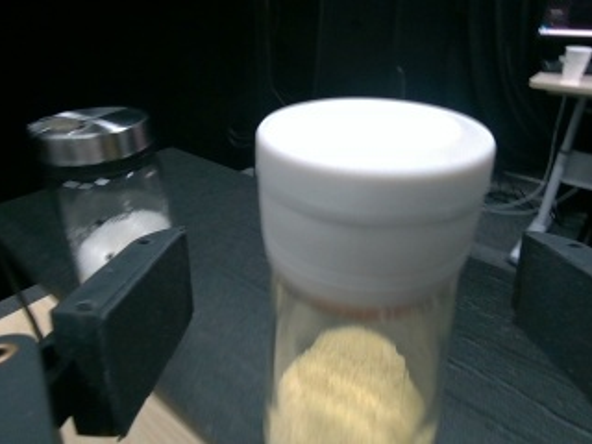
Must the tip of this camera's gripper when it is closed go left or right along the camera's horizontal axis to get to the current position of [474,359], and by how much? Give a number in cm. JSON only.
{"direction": "right", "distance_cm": 16.5}

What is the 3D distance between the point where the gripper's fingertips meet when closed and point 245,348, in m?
0.342

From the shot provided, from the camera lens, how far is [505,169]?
2462 mm

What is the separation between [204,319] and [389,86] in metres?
2.519

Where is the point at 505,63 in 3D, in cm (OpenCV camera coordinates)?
(123.0, -92.7, 228.8)

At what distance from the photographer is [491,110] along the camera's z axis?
7.883ft

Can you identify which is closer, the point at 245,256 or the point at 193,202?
the point at 245,256

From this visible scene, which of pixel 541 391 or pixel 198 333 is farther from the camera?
pixel 198 333

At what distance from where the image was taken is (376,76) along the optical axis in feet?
8.368

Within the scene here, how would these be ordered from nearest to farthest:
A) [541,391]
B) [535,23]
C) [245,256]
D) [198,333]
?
[541,391] → [198,333] → [245,256] → [535,23]

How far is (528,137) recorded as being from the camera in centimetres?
232.5

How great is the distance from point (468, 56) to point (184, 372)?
2.586 meters

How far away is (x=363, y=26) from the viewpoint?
2333 mm

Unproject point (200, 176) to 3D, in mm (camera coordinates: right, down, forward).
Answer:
(-191, -92, 821)

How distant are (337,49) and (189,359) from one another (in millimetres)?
2217

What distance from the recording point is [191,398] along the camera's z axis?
373 millimetres

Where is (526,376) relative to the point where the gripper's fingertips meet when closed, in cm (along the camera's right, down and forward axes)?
(20.7, 14.2, 26.1)

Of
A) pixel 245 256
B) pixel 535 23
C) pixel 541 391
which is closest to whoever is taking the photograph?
pixel 541 391

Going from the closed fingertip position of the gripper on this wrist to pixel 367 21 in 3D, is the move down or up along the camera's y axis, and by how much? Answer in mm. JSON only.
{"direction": "up", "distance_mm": 1186}

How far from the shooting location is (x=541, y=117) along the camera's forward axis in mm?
2254

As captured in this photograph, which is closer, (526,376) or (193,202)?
(526,376)

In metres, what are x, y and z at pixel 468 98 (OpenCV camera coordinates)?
(1.088, -0.774, 2.473)

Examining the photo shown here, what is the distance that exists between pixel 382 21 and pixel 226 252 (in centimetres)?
228.9

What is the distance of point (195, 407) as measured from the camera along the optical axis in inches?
14.33

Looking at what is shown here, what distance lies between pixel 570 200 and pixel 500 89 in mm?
778

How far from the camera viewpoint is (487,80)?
236.8 cm

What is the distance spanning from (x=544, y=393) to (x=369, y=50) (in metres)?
2.410
